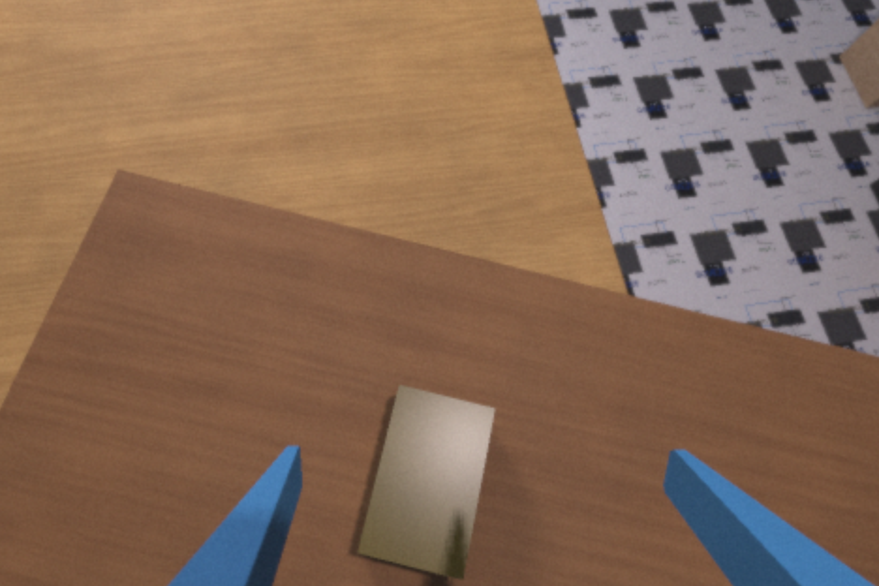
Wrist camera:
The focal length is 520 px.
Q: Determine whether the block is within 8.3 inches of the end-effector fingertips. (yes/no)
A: Yes.
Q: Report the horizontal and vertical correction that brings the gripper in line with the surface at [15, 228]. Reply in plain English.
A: To face the surface at [15, 228] head-on, the hand should translate 11.5 inches to the left and 1.1 inches up.
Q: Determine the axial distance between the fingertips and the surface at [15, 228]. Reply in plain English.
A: Depth-wise, along the approach, the surface at [15, 228] lies in front of the fingers by 9.7 inches.
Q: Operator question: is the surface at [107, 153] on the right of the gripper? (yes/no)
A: No.
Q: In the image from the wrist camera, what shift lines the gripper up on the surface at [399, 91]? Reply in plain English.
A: Getting the TCP in line with the surface at [399, 91] takes 1.1 inches to the left and 4.9 inches up.
